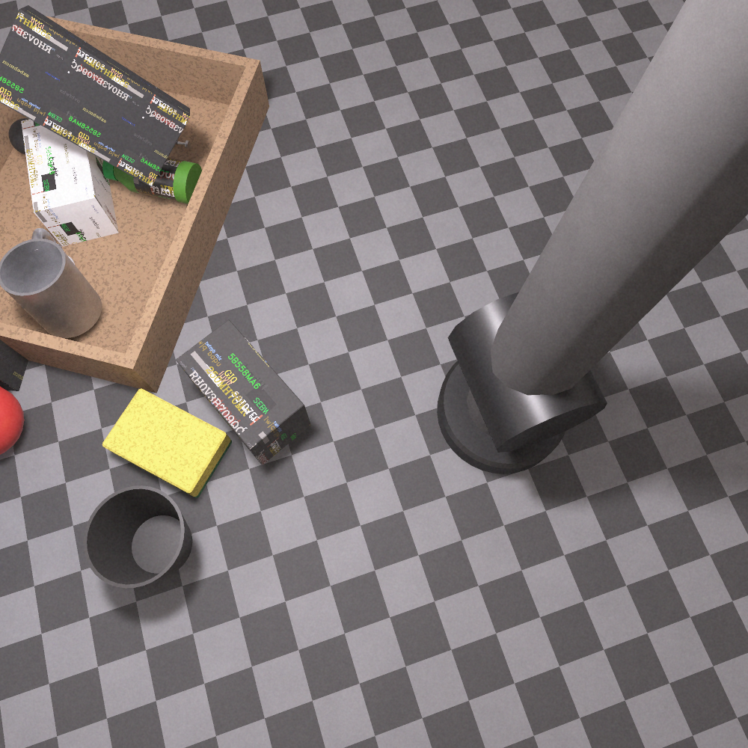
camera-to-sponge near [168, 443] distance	660 millimetres
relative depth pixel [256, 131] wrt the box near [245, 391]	186 millimetres
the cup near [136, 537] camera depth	656 millimetres
